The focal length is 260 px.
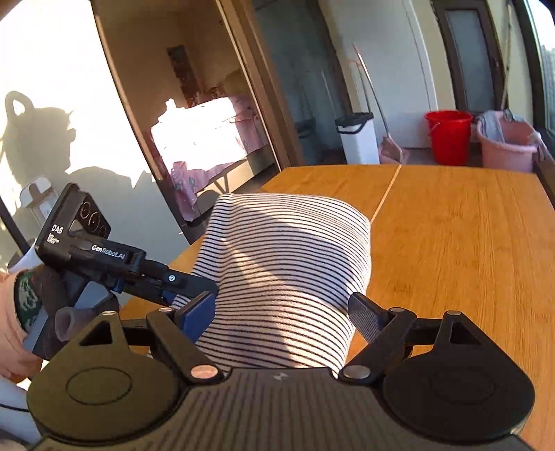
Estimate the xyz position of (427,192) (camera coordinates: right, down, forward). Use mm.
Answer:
(209, -63, 324)

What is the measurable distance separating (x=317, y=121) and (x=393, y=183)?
1714mm

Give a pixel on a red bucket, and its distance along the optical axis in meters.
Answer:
[450, 135], 1.227 meters

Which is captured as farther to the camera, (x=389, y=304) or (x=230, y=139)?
(x=230, y=139)

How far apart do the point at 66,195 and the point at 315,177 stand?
1.290ft

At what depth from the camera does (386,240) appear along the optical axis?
27.2 centimetres

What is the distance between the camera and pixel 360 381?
0.049m

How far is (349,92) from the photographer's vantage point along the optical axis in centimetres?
171.9

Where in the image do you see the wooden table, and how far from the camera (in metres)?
(468,243), 0.226 metres

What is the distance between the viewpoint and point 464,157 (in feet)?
4.272

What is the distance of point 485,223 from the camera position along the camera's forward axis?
0.780ft

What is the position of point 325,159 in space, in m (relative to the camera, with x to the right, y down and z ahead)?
(0.312, -0.544, 1.771)

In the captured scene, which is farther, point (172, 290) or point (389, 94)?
point (389, 94)

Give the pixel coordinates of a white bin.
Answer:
[357,138]

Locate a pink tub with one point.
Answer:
[506, 145]

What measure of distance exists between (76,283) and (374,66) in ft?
6.626

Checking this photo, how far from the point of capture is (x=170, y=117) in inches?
51.21

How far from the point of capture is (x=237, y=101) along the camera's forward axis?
161.7 centimetres

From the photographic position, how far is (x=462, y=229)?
0.244 meters

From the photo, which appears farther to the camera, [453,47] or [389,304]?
[453,47]

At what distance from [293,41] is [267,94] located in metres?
0.853
